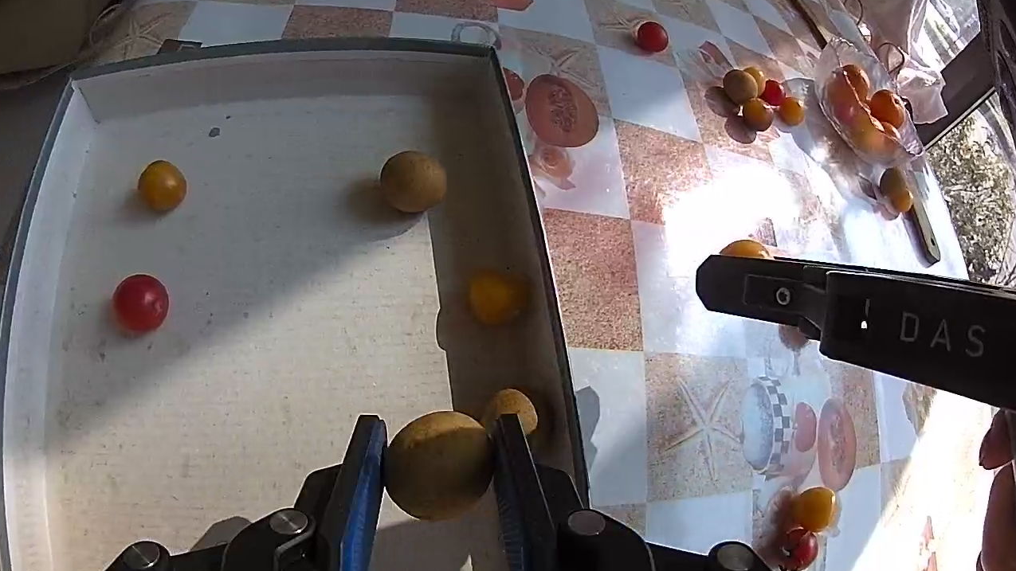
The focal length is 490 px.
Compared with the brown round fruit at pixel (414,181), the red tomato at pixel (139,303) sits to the left in the photo.
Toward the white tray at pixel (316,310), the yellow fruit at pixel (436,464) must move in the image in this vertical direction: up.
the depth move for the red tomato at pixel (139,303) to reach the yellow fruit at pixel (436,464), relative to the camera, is closer
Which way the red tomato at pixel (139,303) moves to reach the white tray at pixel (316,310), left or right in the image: right.
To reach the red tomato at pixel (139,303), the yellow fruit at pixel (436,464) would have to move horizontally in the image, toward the left.
